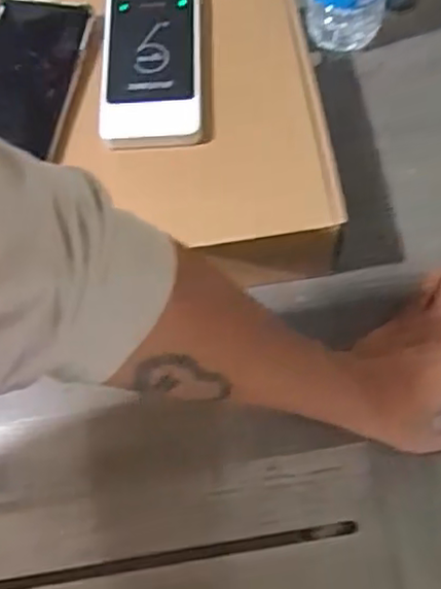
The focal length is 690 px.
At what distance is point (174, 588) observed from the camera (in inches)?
17.98

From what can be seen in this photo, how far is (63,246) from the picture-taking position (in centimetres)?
26.9

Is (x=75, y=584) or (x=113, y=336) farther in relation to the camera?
(x=75, y=584)

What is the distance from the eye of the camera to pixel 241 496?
47.2 centimetres

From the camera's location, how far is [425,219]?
55.1 centimetres

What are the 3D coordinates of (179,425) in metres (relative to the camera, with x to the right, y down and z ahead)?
(-0.029, 0.092, 0.485)

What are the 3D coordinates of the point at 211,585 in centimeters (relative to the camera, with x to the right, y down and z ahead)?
(-0.6, 19.3, 45.7)

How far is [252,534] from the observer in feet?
1.523

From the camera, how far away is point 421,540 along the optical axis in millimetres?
453

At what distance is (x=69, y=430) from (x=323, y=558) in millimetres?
195

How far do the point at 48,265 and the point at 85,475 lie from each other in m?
0.257

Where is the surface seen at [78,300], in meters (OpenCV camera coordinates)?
(-0.056, 0.002, 0.270)

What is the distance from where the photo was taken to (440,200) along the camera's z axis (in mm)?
555

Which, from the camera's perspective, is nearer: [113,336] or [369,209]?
[113,336]

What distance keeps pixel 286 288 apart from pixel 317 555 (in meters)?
0.196

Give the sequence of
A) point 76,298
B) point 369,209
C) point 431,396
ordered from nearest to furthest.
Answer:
point 76,298 < point 431,396 < point 369,209

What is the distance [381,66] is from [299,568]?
0.422 metres

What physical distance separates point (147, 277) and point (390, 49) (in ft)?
1.411

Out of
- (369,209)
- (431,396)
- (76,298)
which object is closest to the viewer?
(76,298)

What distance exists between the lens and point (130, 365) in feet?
1.066

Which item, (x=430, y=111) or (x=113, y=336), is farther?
(x=430, y=111)

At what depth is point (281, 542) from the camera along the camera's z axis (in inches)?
18.16

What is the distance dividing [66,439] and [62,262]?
0.251 meters
